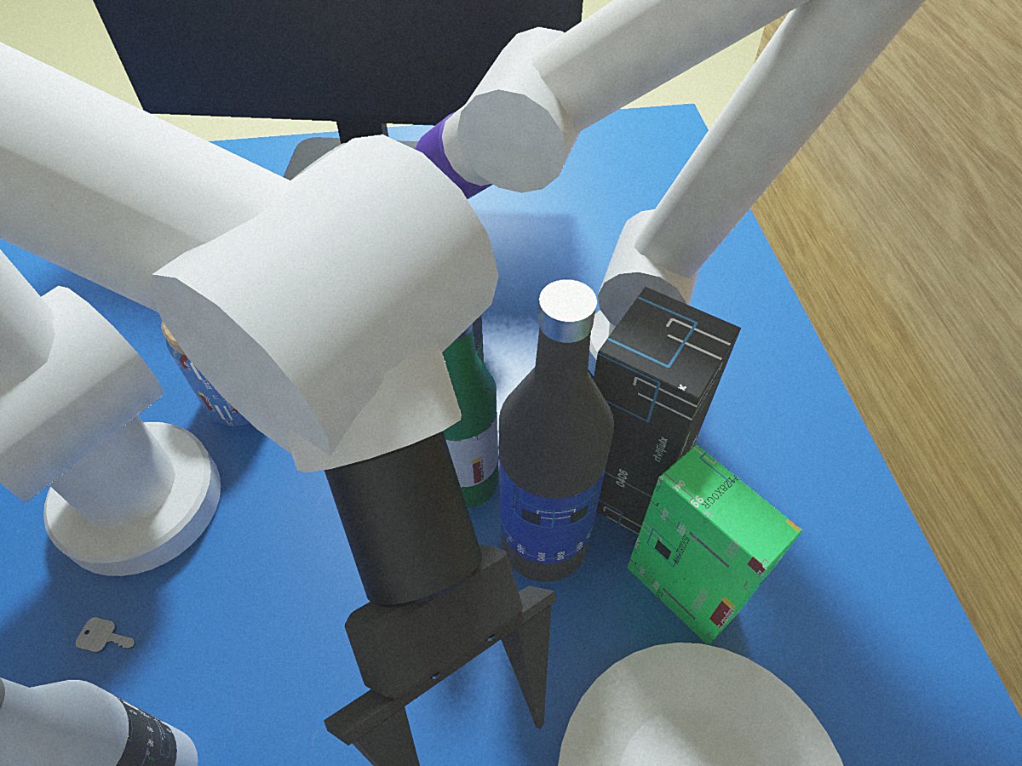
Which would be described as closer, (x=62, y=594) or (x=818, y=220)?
(x=62, y=594)

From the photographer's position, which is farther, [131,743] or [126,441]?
[126,441]

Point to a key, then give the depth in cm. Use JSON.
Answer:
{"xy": [101, 636], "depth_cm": 55.5}

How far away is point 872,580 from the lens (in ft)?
1.930

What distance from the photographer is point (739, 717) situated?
0.518 metres

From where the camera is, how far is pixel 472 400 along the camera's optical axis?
0.509m

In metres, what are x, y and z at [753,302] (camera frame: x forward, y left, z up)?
(0.780, -0.270, 0.090)

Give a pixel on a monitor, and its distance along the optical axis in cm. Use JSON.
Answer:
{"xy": [319, 58], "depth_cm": 76.6}

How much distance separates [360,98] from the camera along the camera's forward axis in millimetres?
801

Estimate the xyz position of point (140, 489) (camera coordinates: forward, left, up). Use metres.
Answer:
(0.559, 0.297, -0.086)

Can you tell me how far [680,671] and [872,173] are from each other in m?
0.565

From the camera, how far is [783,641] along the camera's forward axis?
1.830 ft

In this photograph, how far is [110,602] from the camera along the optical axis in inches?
22.65

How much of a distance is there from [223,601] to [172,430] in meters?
0.165

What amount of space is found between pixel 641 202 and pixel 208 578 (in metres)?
0.647

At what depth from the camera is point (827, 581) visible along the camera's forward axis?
0.587m

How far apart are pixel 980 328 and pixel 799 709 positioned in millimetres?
376

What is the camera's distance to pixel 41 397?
44.9 centimetres

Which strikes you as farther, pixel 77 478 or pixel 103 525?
pixel 103 525
